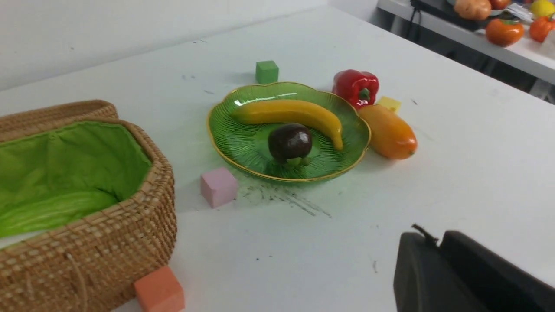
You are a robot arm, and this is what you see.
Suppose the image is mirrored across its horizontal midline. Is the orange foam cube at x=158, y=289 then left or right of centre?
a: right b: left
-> b
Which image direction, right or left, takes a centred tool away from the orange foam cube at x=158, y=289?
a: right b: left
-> a
